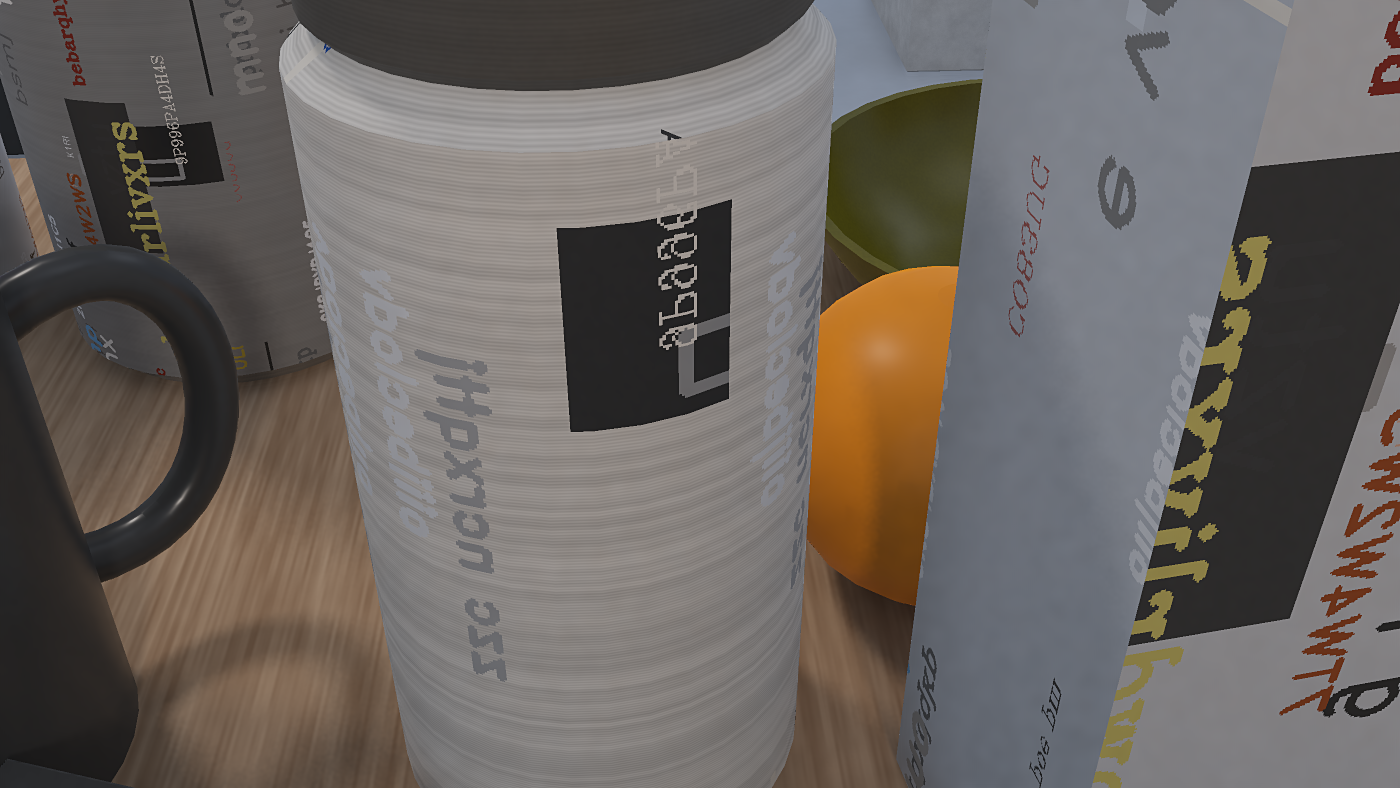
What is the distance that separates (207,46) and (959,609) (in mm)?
200

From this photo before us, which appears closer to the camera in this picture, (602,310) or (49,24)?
(602,310)

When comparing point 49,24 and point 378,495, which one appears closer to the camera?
point 378,495

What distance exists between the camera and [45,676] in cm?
21.7

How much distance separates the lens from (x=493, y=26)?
140 millimetres

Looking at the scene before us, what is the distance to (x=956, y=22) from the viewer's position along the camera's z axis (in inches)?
114.20

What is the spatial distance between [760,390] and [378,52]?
6.4 centimetres

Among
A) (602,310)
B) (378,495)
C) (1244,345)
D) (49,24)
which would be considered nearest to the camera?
(1244,345)

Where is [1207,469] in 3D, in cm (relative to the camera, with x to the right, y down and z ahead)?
(5.1, 0.8, 13.6)

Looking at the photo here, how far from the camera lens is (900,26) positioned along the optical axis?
300.4cm

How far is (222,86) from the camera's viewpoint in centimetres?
29.4

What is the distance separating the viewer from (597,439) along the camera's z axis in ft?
0.548

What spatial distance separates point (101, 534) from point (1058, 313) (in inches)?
7.27

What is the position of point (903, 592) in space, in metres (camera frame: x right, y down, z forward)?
(0.038, 0.038, 0.254)

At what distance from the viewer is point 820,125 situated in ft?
0.545

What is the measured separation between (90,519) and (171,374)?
0.158 feet

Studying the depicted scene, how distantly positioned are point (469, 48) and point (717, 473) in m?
0.065

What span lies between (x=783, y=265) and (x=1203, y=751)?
79mm

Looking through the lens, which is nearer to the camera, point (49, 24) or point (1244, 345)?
point (1244, 345)

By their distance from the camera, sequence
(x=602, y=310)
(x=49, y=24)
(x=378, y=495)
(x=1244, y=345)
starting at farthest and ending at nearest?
(x=49, y=24) > (x=378, y=495) > (x=602, y=310) > (x=1244, y=345)

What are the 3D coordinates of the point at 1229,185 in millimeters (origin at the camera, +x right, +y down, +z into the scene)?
(47, -19, 119)

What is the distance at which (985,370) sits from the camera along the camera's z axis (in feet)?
0.588

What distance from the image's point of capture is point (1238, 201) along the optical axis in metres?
0.118
